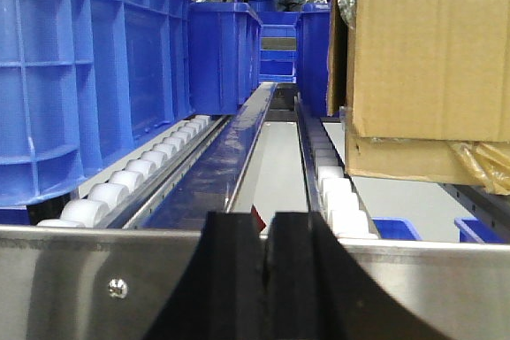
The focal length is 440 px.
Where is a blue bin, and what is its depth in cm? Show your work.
Position in the image: (223, 28)
Endpoints: (224, 3), (224, 113)
Apparent size = 113 − 3 = 110 px
True size ≈ 16.6 cm
Distance from the camera = focal length × true size / apparent size = 440 × 16.6 / 110 = 66.4 cm
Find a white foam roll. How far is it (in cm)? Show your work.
Position in the image: (87, 212)
Endpoints: (65, 205), (102, 216)
Apparent size = √((102 − 65)² + (216 − 205)²) = 39 px
True size ≈ 2.4 cm
Distance from the camera = focal length × true size / apparent size = 440 × 2.4 / 39 = 27.1 cm
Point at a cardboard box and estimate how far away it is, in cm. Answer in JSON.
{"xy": [441, 63], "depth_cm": 31.5}
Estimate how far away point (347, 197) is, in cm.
30.6
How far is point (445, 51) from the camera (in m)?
0.314
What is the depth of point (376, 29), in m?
0.319
